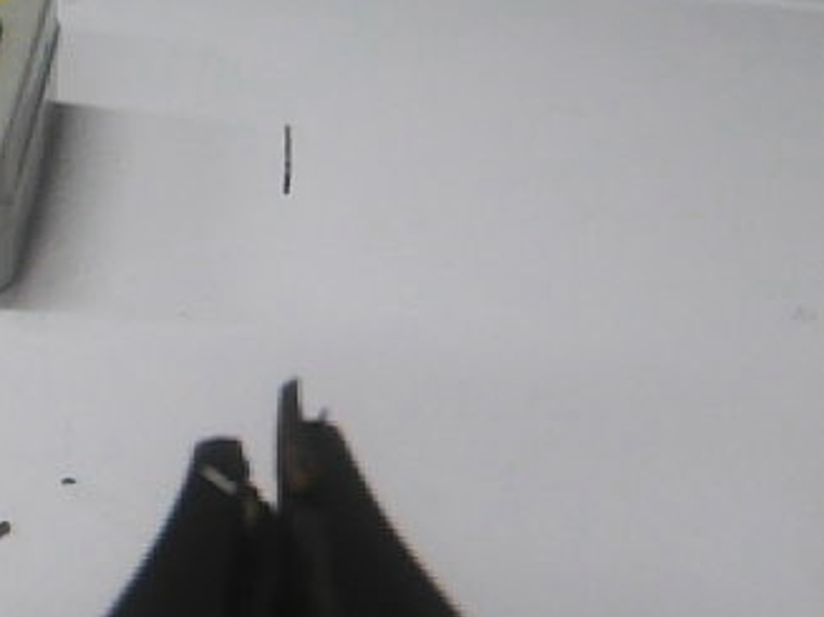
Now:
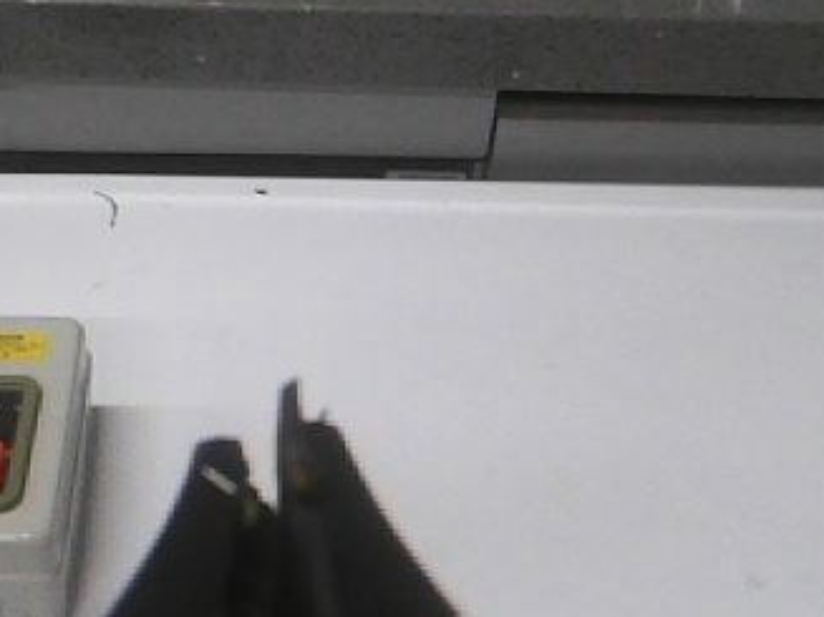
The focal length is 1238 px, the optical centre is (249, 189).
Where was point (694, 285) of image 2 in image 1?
[733, 57]
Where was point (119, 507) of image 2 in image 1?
[82, 192]
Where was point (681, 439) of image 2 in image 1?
[719, 186]
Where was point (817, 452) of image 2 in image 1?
out of view
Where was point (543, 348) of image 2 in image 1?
[566, 96]
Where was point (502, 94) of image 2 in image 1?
out of view
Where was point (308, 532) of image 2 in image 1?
on the gripper
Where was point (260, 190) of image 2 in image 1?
out of view
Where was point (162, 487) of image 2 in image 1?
[132, 180]
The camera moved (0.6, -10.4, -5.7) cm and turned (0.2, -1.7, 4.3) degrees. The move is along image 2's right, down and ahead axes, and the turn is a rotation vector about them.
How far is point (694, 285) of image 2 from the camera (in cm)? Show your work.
In image 1: (733, 57)
Lens distortion: small
Without the rotation = (733, 57) rotated by (-0.2, 1.7, -4.3) degrees = (764, 22)
Shift in y = 22 - 285 = -263 px
Pixels from centre = 22 - 189 = -167 px
Depth = (focal length * move down - pixels from centre * move ahead) / shift = (1238 * (-10.4) - (-167) * (-5.7)) / (-263) = (-12875.2 - 951.9) / (-263) = -13827.1 / (-263) = 52.6 cm
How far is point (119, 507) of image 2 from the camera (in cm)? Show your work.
In image 1: (82, 192)
Lens distortion: small
Without the rotation = (82, 192) rotated by (-0.2, 1.7, -4.3) degrees = (120, 207)
Shift in y = 207 - 507 = -300 px
Pixels from centre = 207 - 189 = 18 px
Depth = (focal length * move down - pixels from centre * move ahead) / shift = (1238 * (-10.4) - 18 * (-5.7)) / (-300) = (-12875.2 - (-102.6)) / (-300) = -12772.6 / (-300) = 42.6 cm
